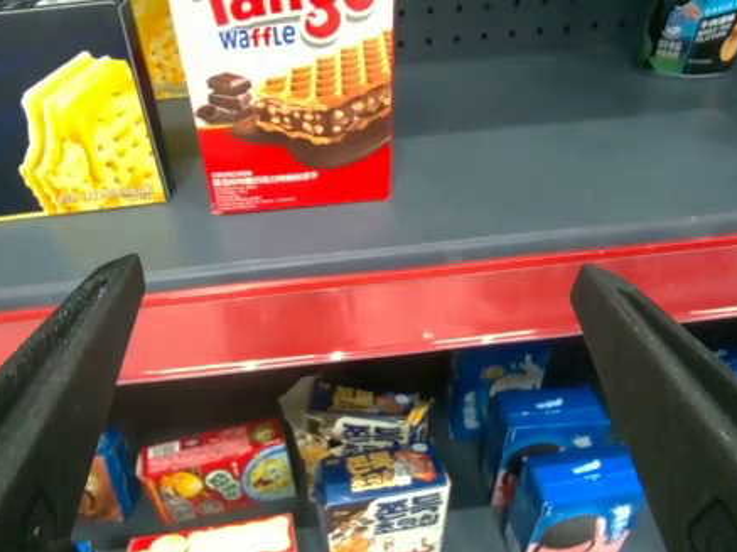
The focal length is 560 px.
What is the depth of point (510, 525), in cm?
53.4
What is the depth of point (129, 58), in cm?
26.5
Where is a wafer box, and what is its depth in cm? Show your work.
Position in the image: (292, 93)
Edge pixels: (191, 107), (393, 107)
Size in the image = 393 - 191 = 202 px
Physical size ≈ 9.6 cm
Distance = focal length * physical size / size in the image = 560 * 9.6 / 202 = 26.6 cm
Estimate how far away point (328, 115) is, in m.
0.267
